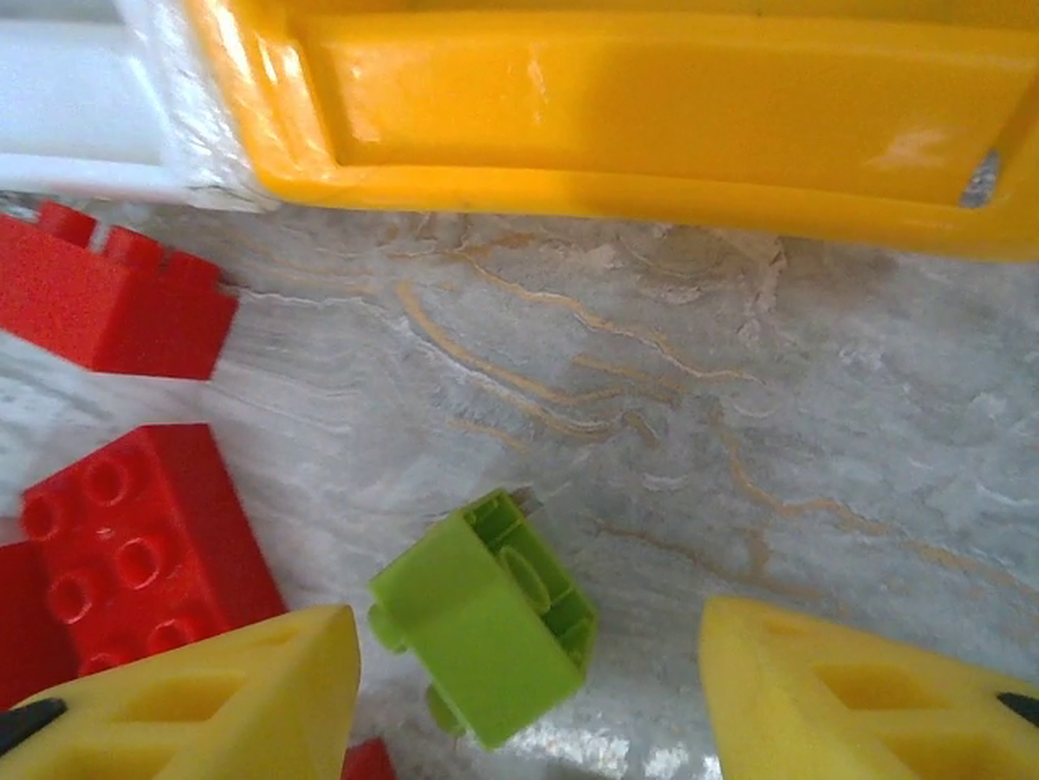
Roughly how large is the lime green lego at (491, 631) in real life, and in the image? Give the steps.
Physical span ≈ 3.1 cm
Endpoints: (424, 536), (548, 711)
Span in pixels = √((548 − 424)² + (711 − 536)²) = 214 px
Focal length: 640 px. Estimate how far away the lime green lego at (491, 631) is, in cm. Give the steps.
Depth = focal length × physical span / span in pixels = 640 × 3.1 / 214 = 9.3 cm
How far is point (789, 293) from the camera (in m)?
0.118
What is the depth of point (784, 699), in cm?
6.5
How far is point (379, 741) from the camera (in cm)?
12.8
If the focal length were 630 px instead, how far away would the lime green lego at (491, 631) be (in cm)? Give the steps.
Depth = focal length × physical span / span in pixels = 630 × 3.1 / 214 = 9.1 cm
